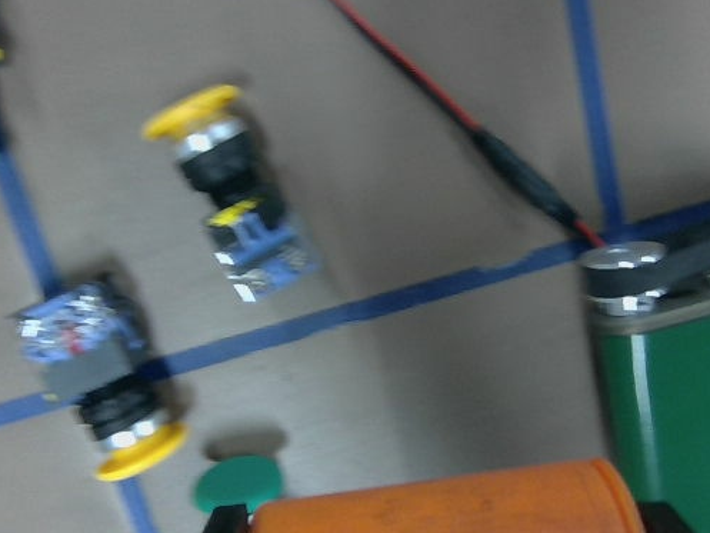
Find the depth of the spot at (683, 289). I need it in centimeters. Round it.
24 centimeters
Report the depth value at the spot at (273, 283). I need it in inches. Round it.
10 inches
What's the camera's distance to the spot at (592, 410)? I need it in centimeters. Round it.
31 centimeters
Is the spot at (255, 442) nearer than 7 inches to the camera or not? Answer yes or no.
No
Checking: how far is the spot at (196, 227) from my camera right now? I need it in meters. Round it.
0.28 meters
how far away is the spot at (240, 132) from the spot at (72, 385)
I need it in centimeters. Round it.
12 centimeters
